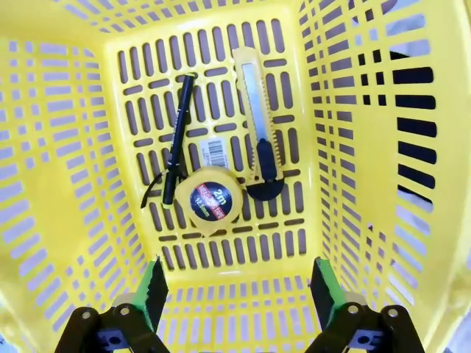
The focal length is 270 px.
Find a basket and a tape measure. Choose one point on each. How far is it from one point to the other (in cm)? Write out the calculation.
Basket: pixel (369, 88), depth ≈ 13.3 cm
Tape measure: pixel (208, 196), depth ≈ 24.5 cm
Difference across the image ≈ 12.1 cm
Depth difference = 24.5 − 13.3 = 11.2 cm
Total distance = √(difference across the image² + depth difference²) = √(12.1² + 11.2²) = 16.5 cm
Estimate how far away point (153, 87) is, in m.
0.239
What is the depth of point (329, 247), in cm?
24.6
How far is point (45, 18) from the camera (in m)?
0.130
